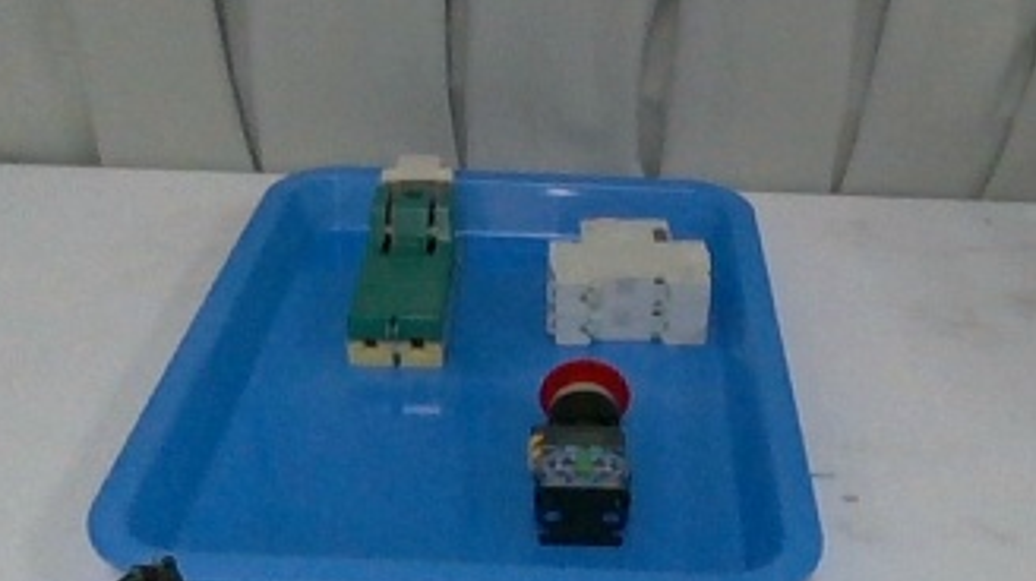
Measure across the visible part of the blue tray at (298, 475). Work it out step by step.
Actual size ≈ 26.2 cm
Edges: (170, 372), (795, 405)
Size in the image = √((795 − 170)² + (405 − 372)²) = 626 px
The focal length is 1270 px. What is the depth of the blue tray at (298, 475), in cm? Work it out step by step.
Distance from the camera = focal length × actual size / size in the image = 1270 × 26.2 / 626 = 53.2 cm
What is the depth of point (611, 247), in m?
0.624
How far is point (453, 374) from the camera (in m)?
0.595
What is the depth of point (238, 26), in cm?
71.3
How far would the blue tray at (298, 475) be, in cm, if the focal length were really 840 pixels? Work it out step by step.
Distance from the camera = focal length × actual size / size in the image = 840 × 26.2 / 626 = 35.2 cm
